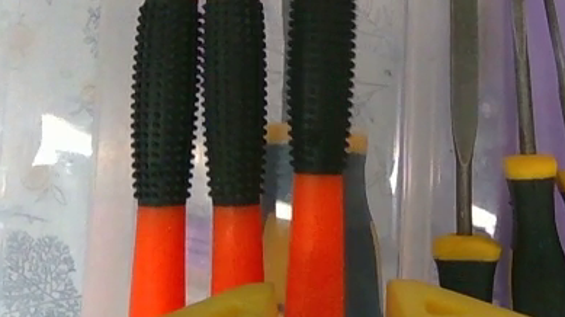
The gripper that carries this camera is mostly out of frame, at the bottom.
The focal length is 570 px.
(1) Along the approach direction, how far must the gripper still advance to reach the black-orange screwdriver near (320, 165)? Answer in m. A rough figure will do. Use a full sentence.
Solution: Moving straight along its axis, the tool tip reaches the level of the black-orange screwdriver near (320, 165) after 0.02 m.
